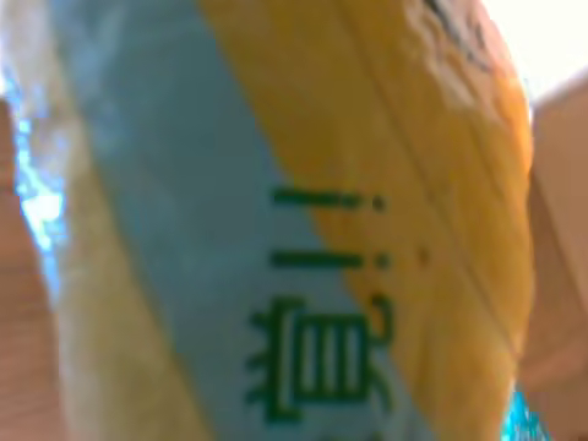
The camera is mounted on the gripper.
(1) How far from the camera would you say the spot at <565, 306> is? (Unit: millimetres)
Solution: 480 mm.
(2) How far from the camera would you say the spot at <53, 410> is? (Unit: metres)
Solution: 0.234 m.
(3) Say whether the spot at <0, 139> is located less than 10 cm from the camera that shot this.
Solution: Nope.
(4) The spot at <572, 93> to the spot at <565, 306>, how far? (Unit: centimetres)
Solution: 25.6 cm.
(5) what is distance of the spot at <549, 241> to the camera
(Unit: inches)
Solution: 19.6 in.
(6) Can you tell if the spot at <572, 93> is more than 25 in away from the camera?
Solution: Nope.
